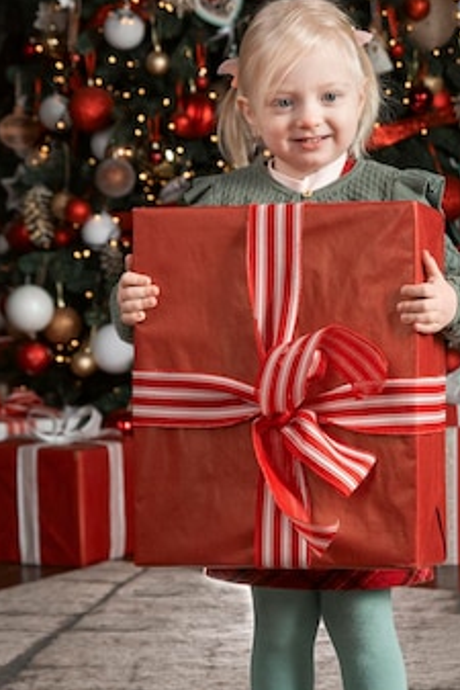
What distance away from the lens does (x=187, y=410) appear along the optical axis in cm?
231

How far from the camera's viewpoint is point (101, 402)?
479cm

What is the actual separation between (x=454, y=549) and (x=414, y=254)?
7.29 ft

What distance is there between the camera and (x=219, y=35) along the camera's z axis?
4642mm

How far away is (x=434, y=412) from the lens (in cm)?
228

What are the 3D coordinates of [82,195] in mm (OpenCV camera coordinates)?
(-387, -392, 4898)

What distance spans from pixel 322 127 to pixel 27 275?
2.54 meters

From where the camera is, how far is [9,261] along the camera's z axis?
5.07 meters

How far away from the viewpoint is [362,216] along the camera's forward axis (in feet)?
7.31

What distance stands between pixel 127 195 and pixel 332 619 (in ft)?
8.17

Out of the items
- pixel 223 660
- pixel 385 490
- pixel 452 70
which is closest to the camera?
pixel 385 490

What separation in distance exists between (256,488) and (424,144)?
2.62m

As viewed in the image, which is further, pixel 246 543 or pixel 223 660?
pixel 223 660

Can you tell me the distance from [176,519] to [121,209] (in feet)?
8.39

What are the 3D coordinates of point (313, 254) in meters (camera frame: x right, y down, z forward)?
(0.10, -0.11, 2.25)

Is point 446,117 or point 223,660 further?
point 446,117

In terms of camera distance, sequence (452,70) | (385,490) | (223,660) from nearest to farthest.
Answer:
(385,490) < (223,660) < (452,70)

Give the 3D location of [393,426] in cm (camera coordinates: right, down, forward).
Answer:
(20, 10, 224)

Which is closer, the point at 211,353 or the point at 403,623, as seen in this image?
the point at 211,353

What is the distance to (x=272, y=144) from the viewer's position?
7.89 feet

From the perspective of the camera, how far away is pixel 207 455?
90.7 inches

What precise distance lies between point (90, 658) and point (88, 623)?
29cm

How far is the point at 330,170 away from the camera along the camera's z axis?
8.00ft
